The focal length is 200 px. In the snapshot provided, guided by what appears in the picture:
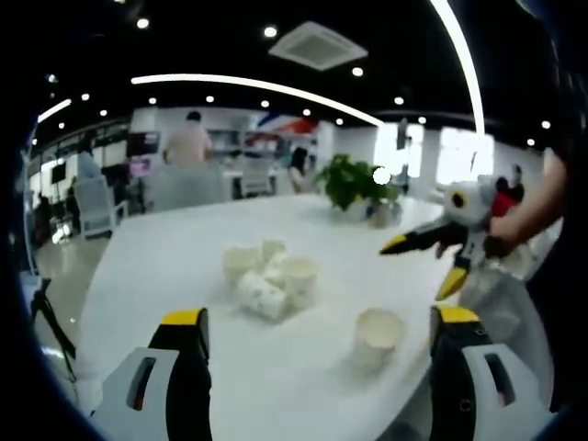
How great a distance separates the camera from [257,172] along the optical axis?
9.761ft

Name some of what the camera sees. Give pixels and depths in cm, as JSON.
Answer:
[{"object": "desk", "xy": [185, 266], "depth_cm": 42.8}]

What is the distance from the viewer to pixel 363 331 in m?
0.21

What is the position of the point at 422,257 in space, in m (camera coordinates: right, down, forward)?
(0.367, 0.106, 0.585)

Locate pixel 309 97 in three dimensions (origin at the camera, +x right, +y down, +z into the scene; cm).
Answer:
(-10.0, -290.6, 375.0)

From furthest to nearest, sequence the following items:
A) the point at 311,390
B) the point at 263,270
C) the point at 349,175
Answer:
1. the point at 349,175
2. the point at 263,270
3. the point at 311,390

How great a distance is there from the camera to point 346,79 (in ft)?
10.75

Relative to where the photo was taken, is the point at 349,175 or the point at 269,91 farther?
the point at 269,91

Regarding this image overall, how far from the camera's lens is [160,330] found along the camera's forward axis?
64 mm

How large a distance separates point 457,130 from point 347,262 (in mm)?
5628

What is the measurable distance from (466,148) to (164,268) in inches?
232.77

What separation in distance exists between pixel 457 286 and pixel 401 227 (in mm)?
756

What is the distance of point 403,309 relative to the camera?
1.155 ft

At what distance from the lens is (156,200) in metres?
0.81

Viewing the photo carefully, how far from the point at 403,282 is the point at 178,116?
560.1 centimetres

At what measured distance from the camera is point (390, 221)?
0.87m

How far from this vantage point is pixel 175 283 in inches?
14.05

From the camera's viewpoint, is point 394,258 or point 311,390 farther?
point 394,258
